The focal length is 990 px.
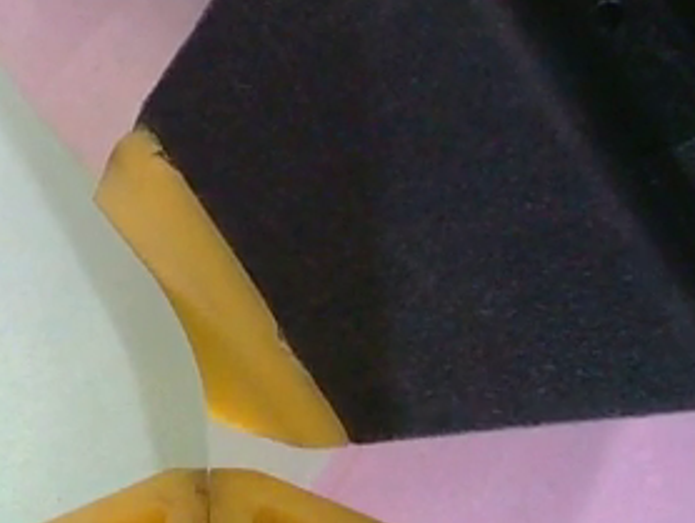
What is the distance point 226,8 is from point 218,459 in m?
0.07

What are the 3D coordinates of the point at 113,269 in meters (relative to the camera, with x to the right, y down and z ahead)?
(-0.030, 0.001, 0.124)

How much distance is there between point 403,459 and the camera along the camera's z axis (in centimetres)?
15.4

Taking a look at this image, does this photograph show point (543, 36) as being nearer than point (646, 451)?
Yes

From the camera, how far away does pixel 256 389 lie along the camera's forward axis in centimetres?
9.4

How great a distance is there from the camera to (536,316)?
0.09 meters

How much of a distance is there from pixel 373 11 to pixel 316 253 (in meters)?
0.02

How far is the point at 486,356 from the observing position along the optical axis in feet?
0.29

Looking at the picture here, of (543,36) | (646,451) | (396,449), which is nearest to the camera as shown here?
(543,36)

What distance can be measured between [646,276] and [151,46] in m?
0.07

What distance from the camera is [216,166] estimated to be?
87 millimetres

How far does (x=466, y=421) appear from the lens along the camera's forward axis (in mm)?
90

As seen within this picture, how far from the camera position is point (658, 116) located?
8.6 centimetres

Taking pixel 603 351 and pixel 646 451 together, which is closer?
pixel 603 351

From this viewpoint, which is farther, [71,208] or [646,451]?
[646,451]

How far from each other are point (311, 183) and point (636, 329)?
2.9 cm

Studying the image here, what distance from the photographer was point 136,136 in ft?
0.29

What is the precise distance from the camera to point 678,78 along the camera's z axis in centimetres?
8.5

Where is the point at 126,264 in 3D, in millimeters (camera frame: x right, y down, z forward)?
(-28, 0, 125)

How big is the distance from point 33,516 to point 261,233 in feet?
0.17

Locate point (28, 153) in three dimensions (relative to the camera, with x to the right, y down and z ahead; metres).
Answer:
(-0.039, -0.013, 0.117)

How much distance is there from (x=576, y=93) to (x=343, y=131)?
0.02m

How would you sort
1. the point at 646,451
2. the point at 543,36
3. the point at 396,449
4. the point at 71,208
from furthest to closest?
the point at 646,451 > the point at 396,449 > the point at 71,208 > the point at 543,36
